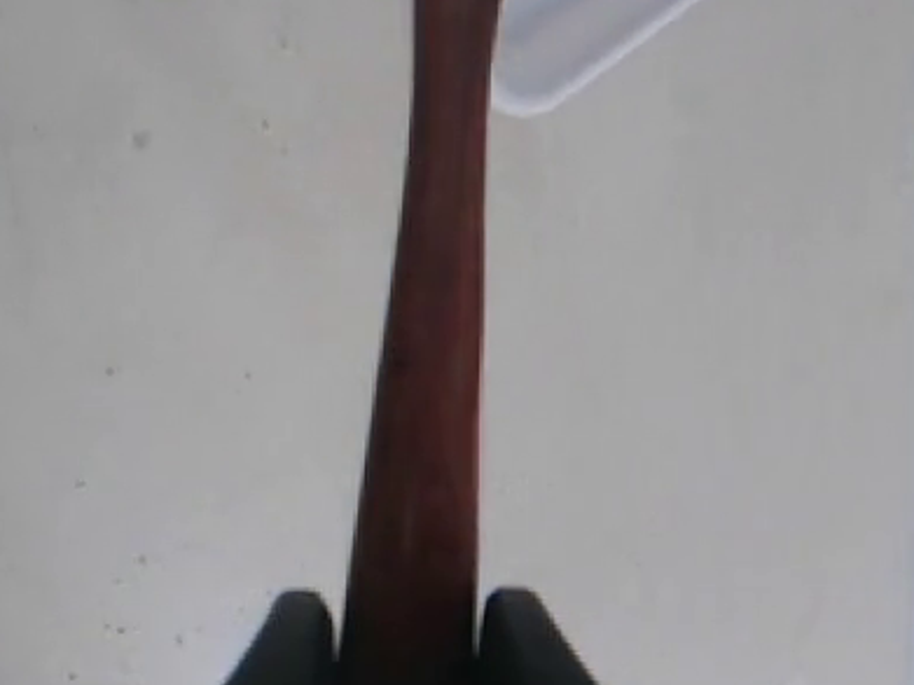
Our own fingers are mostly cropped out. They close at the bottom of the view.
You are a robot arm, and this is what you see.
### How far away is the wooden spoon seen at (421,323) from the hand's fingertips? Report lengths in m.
0.037 m.

